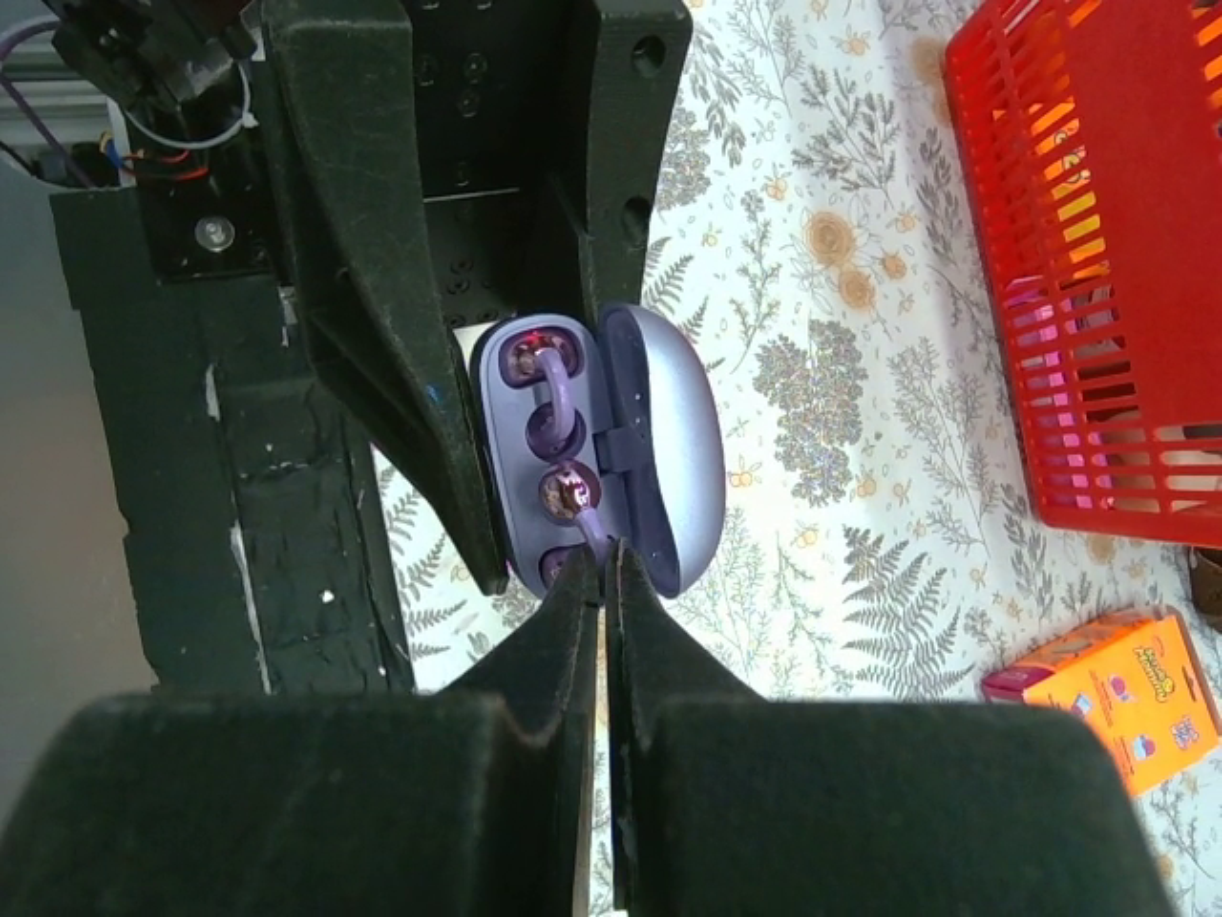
What's the span of the lid along its longest direction?
Looks like 0.057 m.
Checking: how far is the lavender charging case from my camera right now?
Looks like 0.147 m.
Distance from the lid @ (x=669, y=459) to the lavender charging case @ (x=646, y=430)?
Straight line: 0.007 m.
